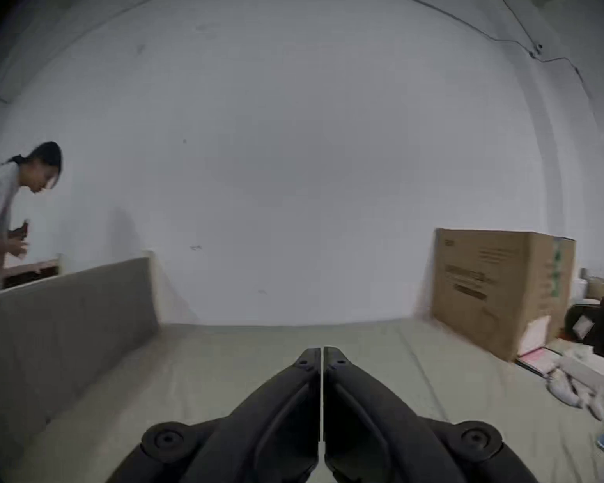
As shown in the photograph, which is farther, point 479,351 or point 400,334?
point 400,334

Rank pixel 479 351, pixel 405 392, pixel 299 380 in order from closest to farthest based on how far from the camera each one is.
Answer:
1. pixel 299 380
2. pixel 405 392
3. pixel 479 351

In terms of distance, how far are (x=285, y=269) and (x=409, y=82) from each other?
134.2cm

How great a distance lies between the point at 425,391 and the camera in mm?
475

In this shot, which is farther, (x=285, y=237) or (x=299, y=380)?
(x=285, y=237)

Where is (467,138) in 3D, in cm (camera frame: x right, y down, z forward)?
(104.9, -70.1, 107.3)

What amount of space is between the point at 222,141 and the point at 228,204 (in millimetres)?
330

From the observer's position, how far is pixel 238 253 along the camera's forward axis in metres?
1.04

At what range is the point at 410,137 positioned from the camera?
1.06m

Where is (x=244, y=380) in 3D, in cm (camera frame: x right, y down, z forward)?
(-18.9, 43.0, 59.2)

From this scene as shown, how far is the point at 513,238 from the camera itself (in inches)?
22.26

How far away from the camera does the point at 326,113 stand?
1029mm

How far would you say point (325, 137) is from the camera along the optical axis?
40.76 inches

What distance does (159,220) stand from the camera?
1.00m

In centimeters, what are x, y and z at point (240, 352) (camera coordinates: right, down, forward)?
(-24.9, 42.5, 77.4)

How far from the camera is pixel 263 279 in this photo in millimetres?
1046

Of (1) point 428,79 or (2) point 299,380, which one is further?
(1) point 428,79

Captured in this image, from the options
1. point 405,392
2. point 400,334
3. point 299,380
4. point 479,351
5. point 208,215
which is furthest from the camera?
point 208,215

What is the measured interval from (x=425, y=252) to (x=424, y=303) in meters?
0.30

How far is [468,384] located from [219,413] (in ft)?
2.42

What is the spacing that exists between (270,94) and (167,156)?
62.5cm

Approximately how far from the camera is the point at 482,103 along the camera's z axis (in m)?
1.07

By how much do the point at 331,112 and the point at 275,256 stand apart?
792 millimetres
